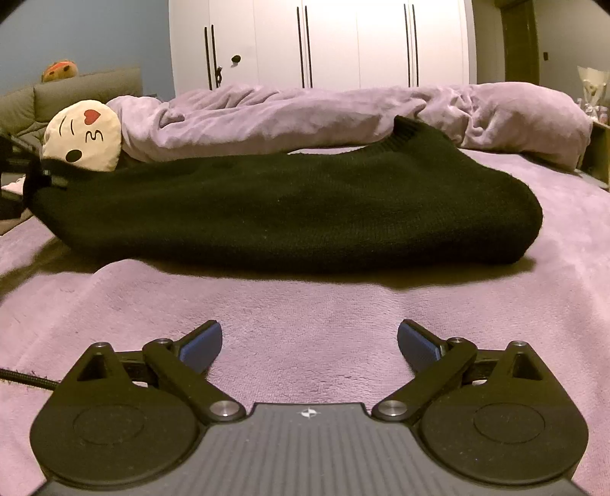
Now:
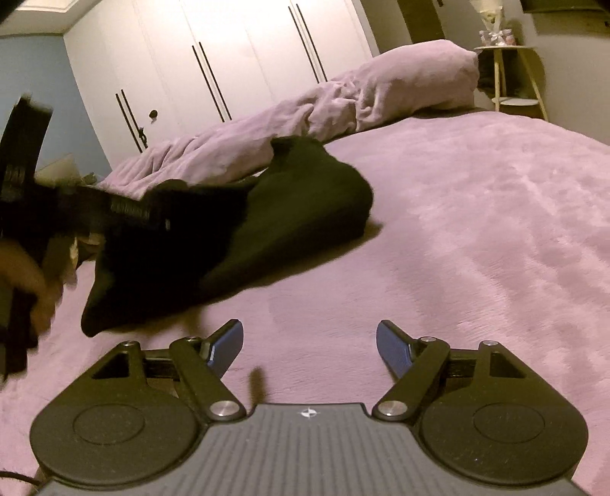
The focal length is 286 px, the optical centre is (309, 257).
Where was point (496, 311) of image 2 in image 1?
out of view
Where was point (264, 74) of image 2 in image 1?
[359, 58]
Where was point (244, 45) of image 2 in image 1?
[349, 23]
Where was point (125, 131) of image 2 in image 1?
[201, 65]
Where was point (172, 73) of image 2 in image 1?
[268, 25]
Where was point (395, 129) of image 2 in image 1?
[505, 161]
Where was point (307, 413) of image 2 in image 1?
on the gripper
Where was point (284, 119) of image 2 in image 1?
[394, 104]
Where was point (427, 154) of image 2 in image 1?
[547, 201]
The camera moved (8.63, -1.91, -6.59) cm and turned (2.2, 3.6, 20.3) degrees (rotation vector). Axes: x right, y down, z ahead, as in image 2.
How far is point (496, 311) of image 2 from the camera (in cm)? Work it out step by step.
Same point in image 1: out of view, so can't triangulate
Depth by eye ≈ 13.2 cm
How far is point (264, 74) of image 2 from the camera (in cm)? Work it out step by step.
Same point in image 1: (359, 58)
Lens distortion: too large to triangulate
Depth by eye ≈ 182.7 cm
